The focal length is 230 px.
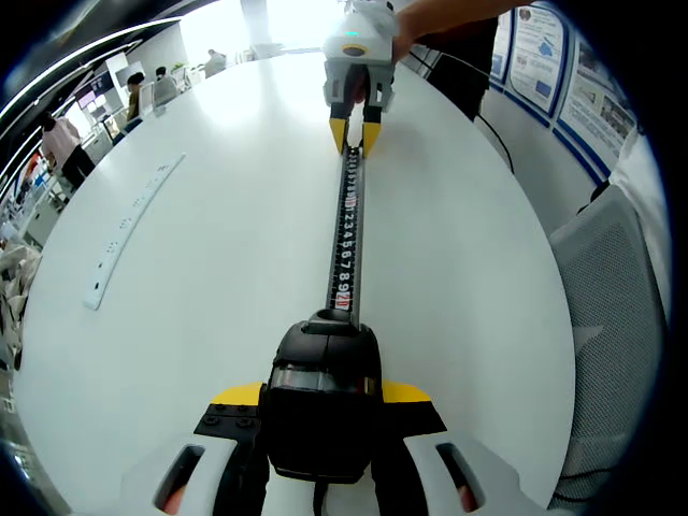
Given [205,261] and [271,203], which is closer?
[205,261]

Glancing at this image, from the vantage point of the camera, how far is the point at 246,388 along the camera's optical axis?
9.2cm

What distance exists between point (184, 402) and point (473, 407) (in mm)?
230

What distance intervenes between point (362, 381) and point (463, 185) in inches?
11.03

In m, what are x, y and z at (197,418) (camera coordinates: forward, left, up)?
(0.129, 0.105, -0.115)

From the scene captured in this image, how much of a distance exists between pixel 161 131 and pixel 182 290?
23.24 inches

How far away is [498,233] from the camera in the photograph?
0.206 meters

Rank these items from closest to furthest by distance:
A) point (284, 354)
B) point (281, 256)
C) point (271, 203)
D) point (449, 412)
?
1. point (284, 354)
2. point (449, 412)
3. point (281, 256)
4. point (271, 203)

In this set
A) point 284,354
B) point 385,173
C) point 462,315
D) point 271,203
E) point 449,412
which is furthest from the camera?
point 385,173

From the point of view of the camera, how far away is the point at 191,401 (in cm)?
13.6

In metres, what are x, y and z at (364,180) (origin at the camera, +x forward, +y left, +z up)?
(0.239, -0.038, 0.104)

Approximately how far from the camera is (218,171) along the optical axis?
0.269 metres

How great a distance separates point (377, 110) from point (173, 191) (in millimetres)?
298

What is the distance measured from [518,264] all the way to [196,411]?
1.104 feet

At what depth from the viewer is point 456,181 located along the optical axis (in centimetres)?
24.8

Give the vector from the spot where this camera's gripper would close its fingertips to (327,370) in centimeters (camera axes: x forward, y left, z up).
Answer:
(-4.2, 0.5, 2.5)

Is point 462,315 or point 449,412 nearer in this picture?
point 449,412

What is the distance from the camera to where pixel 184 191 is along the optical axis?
25.4 centimetres

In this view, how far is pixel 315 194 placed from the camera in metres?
0.234

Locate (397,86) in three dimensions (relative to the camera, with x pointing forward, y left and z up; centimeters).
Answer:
(47.7, -19.1, 54.0)

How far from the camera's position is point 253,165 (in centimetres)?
26.9

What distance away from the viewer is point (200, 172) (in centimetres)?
27.4

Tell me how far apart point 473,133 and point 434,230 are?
0.331 meters

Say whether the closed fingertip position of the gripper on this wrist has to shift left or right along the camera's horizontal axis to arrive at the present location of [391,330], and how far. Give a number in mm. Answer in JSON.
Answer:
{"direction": "right", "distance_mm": 42}

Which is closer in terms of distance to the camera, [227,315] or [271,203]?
[227,315]

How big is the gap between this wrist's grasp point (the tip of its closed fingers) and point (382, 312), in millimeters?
71

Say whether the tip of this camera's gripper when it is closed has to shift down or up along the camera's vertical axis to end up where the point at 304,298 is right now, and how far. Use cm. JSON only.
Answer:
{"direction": "up", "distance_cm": 3.9}
